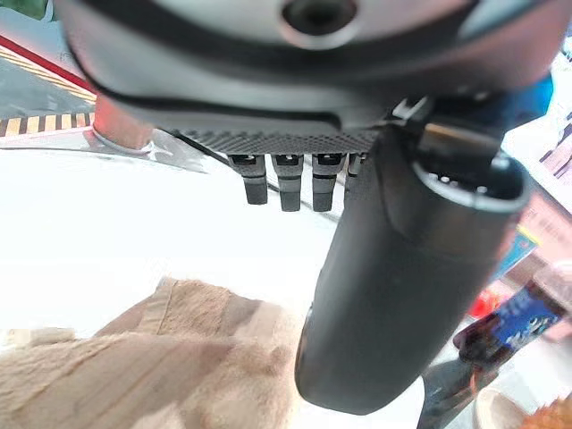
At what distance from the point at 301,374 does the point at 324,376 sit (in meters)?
0.01

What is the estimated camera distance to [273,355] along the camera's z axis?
138 millimetres

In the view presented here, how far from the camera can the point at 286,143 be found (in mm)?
75

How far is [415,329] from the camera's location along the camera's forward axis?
6.9 cm

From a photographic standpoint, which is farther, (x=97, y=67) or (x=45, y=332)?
(x=45, y=332)

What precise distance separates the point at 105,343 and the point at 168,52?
12.2 cm

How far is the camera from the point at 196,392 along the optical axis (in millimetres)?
116

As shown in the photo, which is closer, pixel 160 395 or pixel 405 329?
pixel 405 329

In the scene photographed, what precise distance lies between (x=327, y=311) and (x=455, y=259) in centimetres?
3.8

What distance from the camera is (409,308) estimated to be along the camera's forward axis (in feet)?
0.21

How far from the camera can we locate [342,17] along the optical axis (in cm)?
4.2

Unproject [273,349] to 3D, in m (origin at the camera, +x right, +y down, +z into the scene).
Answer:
(-0.014, 0.064, 0.141)

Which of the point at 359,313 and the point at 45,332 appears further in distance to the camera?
the point at 45,332

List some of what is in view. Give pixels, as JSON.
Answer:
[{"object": "cloth", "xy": [152, 357]}]

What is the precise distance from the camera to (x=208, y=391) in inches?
4.66

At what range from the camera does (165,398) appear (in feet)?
0.36

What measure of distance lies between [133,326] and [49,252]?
0.273 ft

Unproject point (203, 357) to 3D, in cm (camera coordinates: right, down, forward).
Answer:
(-4.4, 6.0, 12.5)
